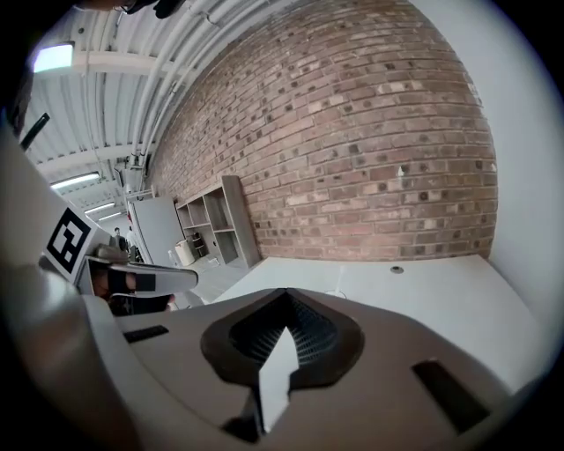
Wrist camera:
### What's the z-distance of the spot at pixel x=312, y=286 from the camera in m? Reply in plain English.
The depth is 0.524 metres.

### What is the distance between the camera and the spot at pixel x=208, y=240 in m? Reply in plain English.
I'd estimate 1.187 metres.

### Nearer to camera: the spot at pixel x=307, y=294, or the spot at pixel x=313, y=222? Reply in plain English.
The spot at pixel x=307, y=294, by the look of it.

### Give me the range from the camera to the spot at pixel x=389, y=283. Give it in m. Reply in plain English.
0.407 metres.

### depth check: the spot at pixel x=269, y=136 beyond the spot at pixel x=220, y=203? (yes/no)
no

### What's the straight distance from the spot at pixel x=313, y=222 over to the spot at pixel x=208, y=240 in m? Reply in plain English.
Around 1.048 metres, point to point.

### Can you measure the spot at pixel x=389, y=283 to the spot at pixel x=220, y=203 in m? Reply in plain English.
Estimated: 1.072 metres.

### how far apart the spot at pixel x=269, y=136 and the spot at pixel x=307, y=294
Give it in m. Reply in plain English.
0.733 metres or so.

